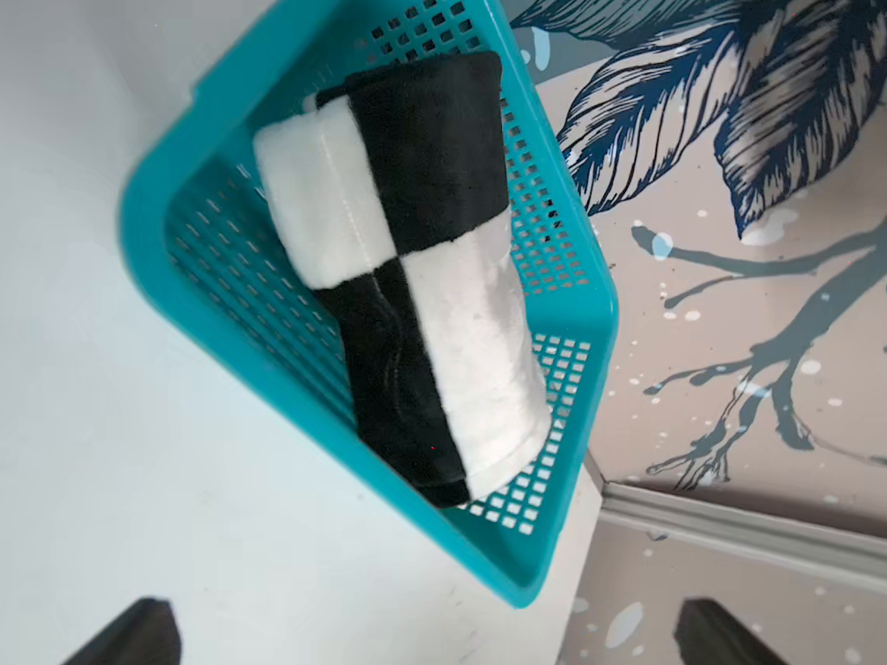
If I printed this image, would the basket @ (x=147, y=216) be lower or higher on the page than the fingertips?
higher
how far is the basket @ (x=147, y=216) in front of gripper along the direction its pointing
4.0 inches
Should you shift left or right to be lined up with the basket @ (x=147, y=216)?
left
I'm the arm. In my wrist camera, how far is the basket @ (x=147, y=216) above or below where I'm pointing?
1.7 inches up
